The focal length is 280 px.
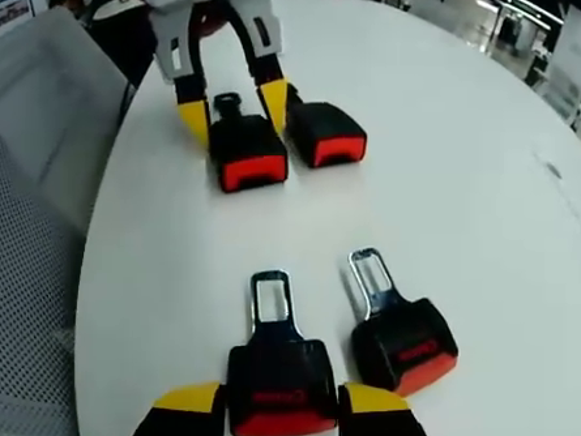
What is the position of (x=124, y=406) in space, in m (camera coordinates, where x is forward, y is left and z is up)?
(0.113, 0.097, -0.108)

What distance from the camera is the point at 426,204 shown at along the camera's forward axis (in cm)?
22.1

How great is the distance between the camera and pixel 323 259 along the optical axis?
183mm

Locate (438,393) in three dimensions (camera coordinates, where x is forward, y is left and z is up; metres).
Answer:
(0.130, -0.096, -0.105)

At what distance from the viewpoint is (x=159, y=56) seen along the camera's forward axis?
0.18m

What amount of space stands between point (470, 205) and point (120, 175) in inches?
13.05

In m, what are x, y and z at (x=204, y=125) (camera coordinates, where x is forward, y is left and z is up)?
(0.213, 0.069, 0.077)

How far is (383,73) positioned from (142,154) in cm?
37.6

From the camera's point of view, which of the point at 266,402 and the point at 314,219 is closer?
the point at 266,402

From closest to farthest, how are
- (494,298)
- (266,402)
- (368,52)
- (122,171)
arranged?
(266,402), (494,298), (122,171), (368,52)

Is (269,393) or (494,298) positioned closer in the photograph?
(269,393)

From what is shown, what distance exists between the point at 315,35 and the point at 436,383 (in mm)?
624

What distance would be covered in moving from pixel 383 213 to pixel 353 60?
1.120ft

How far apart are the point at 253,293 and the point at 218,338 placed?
35mm

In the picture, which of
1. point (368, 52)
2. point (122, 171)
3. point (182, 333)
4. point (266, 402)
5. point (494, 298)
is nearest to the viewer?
point (266, 402)

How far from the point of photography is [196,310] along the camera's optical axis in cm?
15.5

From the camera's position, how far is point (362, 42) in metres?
0.51

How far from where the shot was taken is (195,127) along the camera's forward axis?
0.21 meters

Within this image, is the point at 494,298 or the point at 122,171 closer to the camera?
the point at 494,298

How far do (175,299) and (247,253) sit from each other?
5.6cm

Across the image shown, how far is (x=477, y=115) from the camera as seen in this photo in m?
0.36

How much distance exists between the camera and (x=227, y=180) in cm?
20.0

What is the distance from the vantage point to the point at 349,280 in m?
0.17
